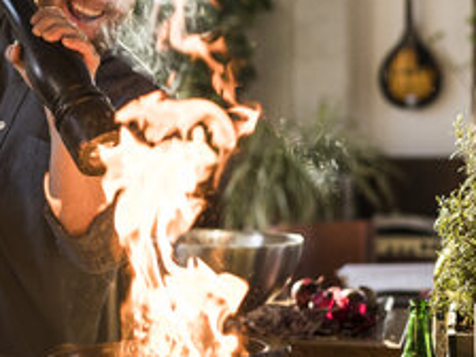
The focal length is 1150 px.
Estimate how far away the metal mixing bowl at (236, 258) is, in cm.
215.8
